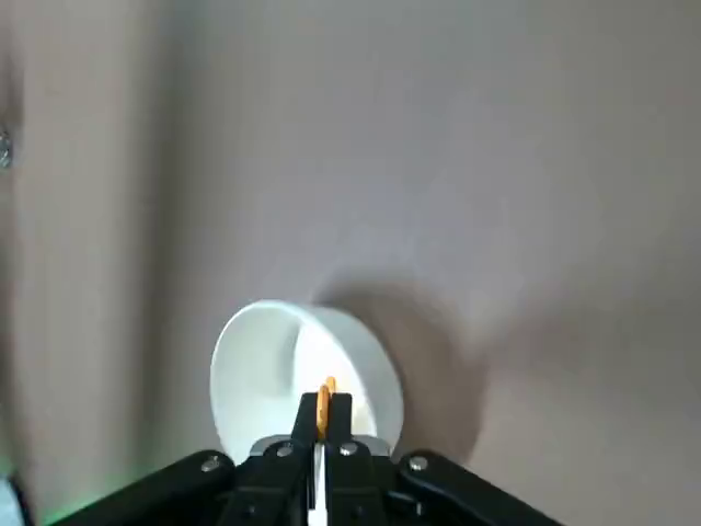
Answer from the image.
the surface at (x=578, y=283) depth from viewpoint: 6.9in
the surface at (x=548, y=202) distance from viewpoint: 7.0in
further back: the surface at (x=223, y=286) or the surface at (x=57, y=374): the surface at (x=57, y=374)
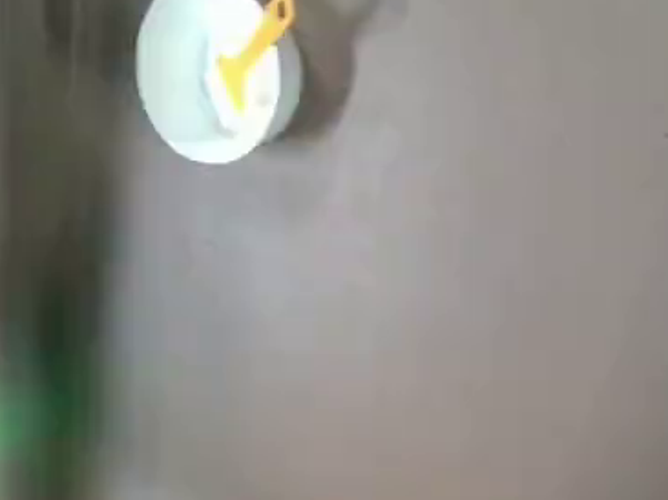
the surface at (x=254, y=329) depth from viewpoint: 22.2in
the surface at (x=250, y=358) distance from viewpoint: 22.6in
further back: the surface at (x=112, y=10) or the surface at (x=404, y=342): the surface at (x=112, y=10)
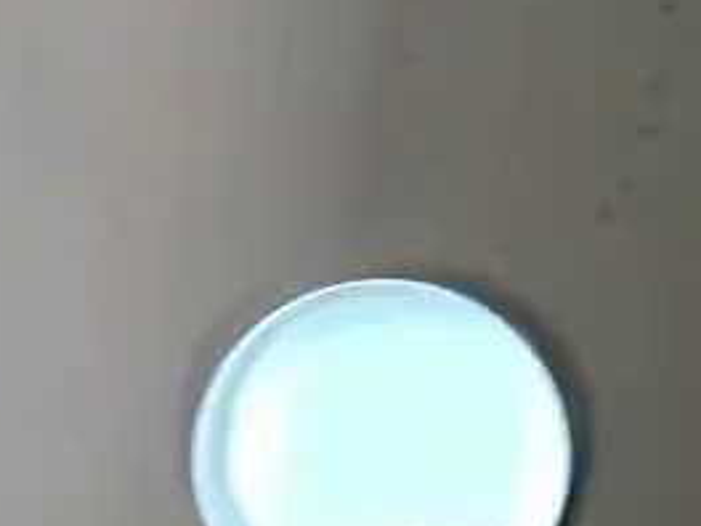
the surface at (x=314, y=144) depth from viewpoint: 20.2in
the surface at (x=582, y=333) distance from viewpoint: 20.6in
